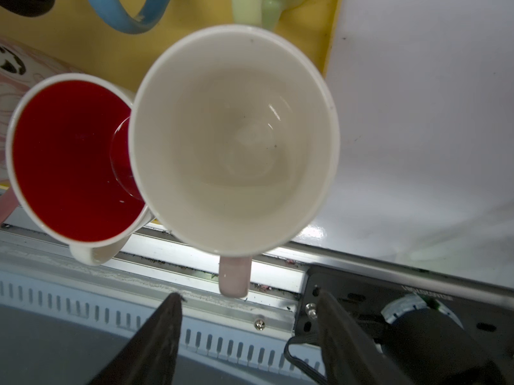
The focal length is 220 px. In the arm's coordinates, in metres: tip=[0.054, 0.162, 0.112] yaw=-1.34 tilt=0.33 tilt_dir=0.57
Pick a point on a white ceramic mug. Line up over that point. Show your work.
White ceramic mug: pixel (72, 113)
Where the gripper would land: (258, 222)
Error right in the image ≈ -0.112 m
Error up in the image ≈ 0.083 m
Image right, in the arm's axes = (cos(yaw), sin(yaw)) = (cos(-1.34), sin(-1.34)) = (0.229, -0.973)
Image up, in the arm's axes = (-sin(yaw), cos(yaw)) = (0.973, 0.229)
Move = error right × image right + error up × image up = -0.112 × (0.229, -0.973) + 0.083 × (0.973, 0.229) = (0.055, 0.128) m
New position = tip + move = (0.054, 0.162) + (0.055, 0.128) = (0.109, 0.290) m
Length of the move = √(0.055² + 0.128²) = 0.139 m
Lined up to begin with (within 0.02 m)? 0.139 ≥ 0.02, so no
